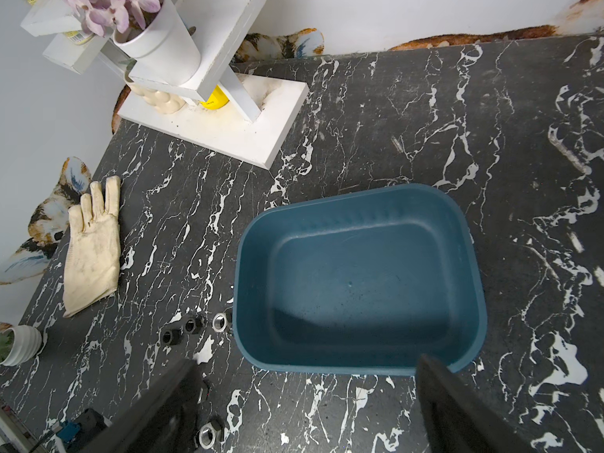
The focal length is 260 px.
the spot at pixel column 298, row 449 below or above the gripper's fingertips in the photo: below
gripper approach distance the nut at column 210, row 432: 12.0 cm
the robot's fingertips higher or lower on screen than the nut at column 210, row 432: higher
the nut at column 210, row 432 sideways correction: left by 12.3 cm
